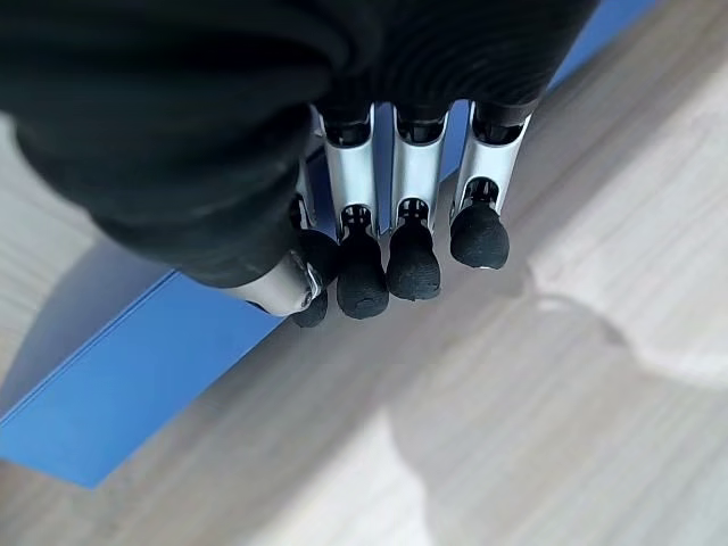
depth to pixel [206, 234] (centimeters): 5.6
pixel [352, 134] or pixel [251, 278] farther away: pixel [352, 134]
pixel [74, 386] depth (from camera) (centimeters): 13.5
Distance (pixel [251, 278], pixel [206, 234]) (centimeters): 2.2
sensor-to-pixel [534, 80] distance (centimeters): 7.1
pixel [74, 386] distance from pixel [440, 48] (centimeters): 16.0
